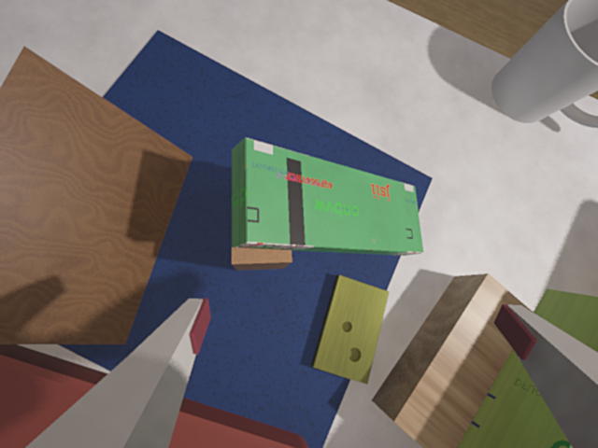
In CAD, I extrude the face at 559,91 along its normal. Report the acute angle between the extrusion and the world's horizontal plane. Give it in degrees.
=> 4
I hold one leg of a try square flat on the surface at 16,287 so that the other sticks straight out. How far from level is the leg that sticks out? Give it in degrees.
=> 38
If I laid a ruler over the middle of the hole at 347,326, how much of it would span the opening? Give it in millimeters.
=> 7
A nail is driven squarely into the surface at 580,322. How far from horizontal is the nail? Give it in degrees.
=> 16
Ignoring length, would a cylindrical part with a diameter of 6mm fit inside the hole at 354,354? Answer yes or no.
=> Yes
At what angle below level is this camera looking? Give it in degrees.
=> 75
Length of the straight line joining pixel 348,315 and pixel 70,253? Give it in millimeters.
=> 173
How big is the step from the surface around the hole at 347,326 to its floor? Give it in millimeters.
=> 6
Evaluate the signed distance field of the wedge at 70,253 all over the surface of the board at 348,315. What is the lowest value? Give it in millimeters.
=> 122
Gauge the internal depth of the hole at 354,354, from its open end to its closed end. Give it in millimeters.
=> 6
